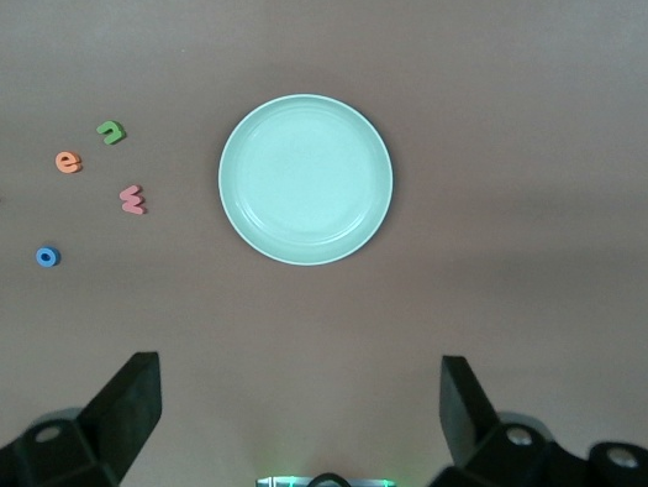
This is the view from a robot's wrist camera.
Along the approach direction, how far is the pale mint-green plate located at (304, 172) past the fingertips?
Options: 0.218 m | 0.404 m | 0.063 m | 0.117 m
0.404 m
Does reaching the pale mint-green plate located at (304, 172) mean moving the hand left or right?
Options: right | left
left
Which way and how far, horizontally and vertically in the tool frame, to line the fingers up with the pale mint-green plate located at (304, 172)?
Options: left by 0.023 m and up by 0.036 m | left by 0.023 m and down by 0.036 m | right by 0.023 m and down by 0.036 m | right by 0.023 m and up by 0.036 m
left by 0.023 m and up by 0.036 m
